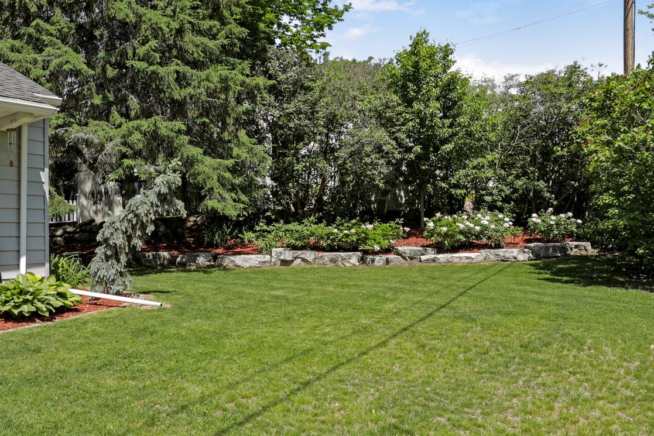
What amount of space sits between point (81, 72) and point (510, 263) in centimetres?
1040

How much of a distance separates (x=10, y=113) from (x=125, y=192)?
600 cm

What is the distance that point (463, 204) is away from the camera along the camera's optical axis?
17472mm

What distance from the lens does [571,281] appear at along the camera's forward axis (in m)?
10.3

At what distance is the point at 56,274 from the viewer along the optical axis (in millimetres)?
8645

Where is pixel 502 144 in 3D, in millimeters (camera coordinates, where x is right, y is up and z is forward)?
(5060, 2197, 17101)

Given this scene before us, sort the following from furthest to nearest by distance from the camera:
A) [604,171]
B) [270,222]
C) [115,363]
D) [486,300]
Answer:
[270,222], [604,171], [486,300], [115,363]

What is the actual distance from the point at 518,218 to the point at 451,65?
5251 mm

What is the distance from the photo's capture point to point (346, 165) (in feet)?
50.6

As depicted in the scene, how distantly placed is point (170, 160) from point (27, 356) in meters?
7.24

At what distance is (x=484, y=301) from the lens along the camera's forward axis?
7.96 metres

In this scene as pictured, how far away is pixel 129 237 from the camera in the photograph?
7.80m

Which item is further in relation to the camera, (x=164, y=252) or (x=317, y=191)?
(x=317, y=191)

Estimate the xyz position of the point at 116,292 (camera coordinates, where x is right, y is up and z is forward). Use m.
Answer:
(-3.15, -1.10, 7.88)

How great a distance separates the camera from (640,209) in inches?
396

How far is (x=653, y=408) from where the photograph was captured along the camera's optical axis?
4312 mm

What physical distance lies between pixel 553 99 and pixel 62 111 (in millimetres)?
13426

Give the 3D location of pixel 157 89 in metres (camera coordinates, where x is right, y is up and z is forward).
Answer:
(-3.81, 2.87, 11.91)

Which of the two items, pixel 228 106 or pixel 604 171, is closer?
pixel 604 171

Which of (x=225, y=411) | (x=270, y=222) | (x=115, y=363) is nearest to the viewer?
(x=225, y=411)

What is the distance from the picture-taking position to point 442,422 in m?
3.81

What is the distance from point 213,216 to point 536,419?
13.0 m
